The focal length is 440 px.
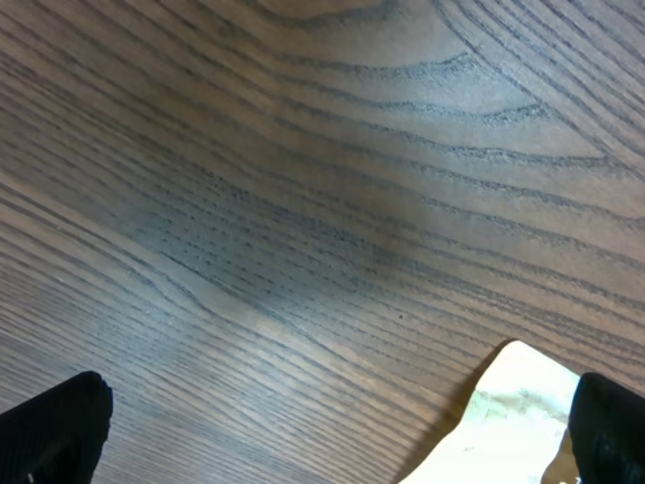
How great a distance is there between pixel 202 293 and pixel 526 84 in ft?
0.48

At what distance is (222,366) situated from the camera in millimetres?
197

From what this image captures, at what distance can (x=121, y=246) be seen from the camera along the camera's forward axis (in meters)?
0.18

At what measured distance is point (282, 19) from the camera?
144mm

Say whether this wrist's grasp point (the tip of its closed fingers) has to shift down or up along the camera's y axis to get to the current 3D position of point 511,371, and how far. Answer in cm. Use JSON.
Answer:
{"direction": "down", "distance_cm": 2.3}

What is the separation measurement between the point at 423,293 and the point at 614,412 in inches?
4.18

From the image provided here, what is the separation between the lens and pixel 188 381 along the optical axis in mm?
200

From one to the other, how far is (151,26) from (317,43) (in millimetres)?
56

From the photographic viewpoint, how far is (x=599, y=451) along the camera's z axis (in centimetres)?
7.9

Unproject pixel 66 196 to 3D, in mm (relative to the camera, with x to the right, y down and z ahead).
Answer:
(-98, -17, 169)

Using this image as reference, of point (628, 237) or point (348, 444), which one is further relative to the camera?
point (348, 444)

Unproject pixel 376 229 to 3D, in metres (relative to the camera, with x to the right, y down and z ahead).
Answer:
(0.021, -0.005, 0.170)

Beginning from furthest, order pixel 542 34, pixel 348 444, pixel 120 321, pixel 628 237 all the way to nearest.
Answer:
1. pixel 348 444
2. pixel 120 321
3. pixel 628 237
4. pixel 542 34

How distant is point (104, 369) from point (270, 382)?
0.08 meters

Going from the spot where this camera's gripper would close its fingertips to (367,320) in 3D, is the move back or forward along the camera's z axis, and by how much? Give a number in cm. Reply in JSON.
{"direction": "forward", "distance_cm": 9.0}

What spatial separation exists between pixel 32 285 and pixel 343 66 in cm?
15.4

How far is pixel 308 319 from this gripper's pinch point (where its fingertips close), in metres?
0.09

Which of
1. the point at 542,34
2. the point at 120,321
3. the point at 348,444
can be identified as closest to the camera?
the point at 542,34

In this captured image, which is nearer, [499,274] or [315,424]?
[499,274]

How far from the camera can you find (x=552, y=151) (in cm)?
15.7

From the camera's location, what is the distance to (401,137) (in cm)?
15.7

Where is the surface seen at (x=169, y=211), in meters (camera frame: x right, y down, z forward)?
(-0.059, -0.012, 0.170)

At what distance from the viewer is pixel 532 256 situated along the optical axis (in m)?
0.17

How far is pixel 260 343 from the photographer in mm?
191

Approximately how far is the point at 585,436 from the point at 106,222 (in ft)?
0.55

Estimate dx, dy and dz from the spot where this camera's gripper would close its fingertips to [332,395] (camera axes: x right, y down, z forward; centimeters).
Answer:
(0.3, 3.7, 10.6)
